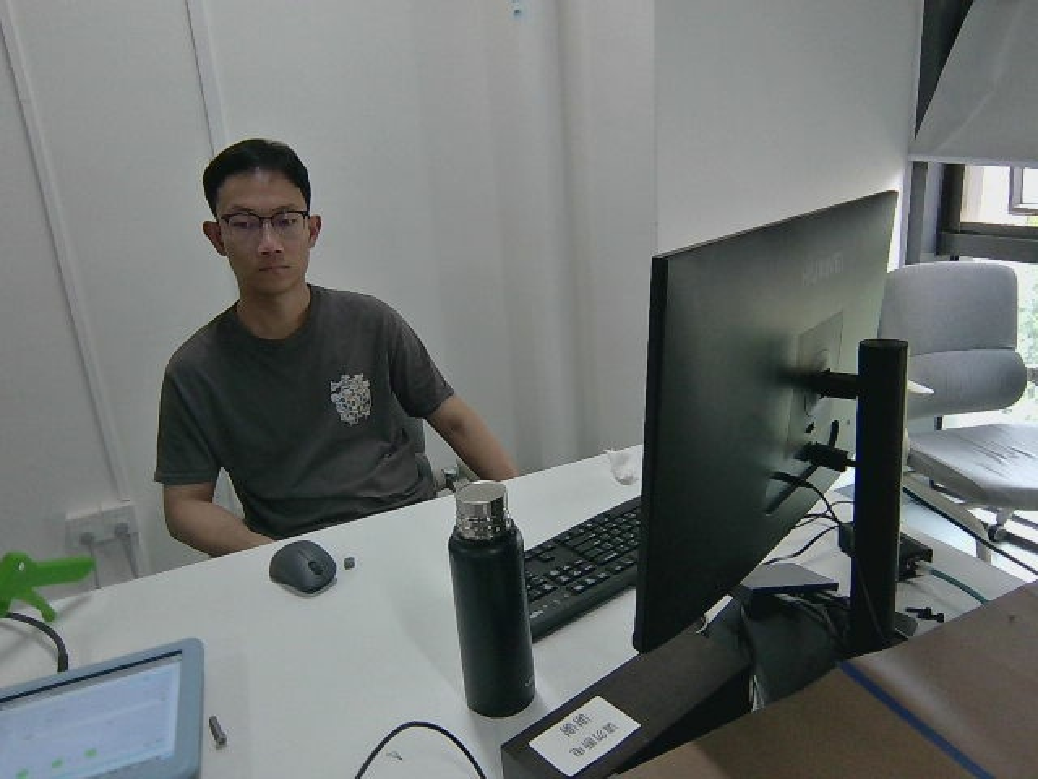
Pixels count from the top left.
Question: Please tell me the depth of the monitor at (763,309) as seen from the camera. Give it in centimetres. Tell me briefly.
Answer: In camera coordinates, the monitor at (763,309) has a depth of 59.9 cm.

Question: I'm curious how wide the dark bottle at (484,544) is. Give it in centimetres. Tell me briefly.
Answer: From the image, the width of the dark bottle at (484,544) is estimated at 6.6 cm.

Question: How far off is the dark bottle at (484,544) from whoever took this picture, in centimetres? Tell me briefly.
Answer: The camera sees the dark bottle at (484,544) at a depth of 67.6 cm.

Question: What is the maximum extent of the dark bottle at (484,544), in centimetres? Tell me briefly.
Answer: The physical length of the dark bottle at (484,544) comes to roughly 22.9 cm.

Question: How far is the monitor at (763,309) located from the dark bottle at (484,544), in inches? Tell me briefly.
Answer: The monitor at (763,309) and the dark bottle at (484,544) are 12.4 in apart.

